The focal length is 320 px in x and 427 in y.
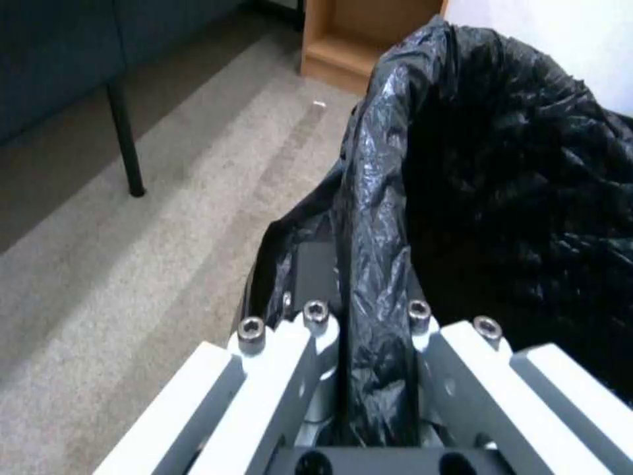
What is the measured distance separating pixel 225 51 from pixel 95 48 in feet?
2.22

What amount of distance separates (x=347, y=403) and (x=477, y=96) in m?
0.14

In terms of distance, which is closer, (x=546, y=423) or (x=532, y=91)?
(x=546, y=423)

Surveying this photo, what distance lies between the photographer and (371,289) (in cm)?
9.3

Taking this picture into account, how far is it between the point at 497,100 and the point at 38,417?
52.7 centimetres

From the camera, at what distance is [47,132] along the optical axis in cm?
69.6

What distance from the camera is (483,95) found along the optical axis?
0.16 metres

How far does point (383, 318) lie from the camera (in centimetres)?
9.0

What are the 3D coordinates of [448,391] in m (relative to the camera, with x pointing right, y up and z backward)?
(0.033, -0.029, -0.080)

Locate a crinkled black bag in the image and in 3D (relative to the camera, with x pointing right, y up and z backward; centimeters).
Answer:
(502, 171), at (10.8, 2.8, -18.6)

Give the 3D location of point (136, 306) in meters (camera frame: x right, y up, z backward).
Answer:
(-0.272, -0.081, -0.490)

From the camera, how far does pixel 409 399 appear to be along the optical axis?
0.09 m

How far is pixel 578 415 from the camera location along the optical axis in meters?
0.07

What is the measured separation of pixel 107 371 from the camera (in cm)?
42.9

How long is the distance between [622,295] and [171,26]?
0.67m

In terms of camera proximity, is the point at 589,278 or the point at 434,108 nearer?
the point at 434,108

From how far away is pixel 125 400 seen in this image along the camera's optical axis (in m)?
0.41

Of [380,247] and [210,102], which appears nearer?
[380,247]
